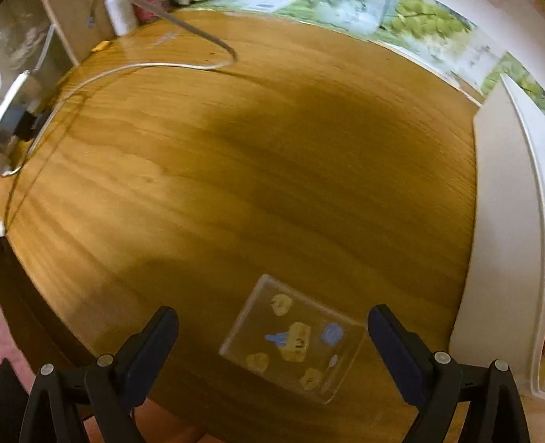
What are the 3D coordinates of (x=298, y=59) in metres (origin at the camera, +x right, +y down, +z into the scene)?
(0.027, -0.175, 0.216)

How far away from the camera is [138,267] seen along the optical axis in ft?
0.441

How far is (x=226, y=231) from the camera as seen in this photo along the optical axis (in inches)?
5.71

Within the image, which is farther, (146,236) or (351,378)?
(146,236)

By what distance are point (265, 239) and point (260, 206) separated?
22 millimetres

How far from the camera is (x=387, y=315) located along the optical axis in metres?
0.091

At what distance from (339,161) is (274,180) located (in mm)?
50

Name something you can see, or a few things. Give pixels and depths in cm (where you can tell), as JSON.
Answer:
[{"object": "clear flat plastic case", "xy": [293, 337]}, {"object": "wooden desk", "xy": [251, 152], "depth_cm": 16.7}]

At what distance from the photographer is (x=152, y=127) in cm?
17.6

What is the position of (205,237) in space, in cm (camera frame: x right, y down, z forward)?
(-4.1, 1.0, 14.3)

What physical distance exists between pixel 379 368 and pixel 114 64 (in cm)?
43.2

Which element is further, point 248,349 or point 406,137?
point 406,137

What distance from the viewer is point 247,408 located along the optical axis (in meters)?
0.107

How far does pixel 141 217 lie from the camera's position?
0.481 feet

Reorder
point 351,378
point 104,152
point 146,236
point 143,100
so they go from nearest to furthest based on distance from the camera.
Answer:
point 351,378, point 146,236, point 104,152, point 143,100

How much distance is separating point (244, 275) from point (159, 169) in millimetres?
100

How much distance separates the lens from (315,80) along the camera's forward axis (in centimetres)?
20.2

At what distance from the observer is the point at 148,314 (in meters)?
0.124
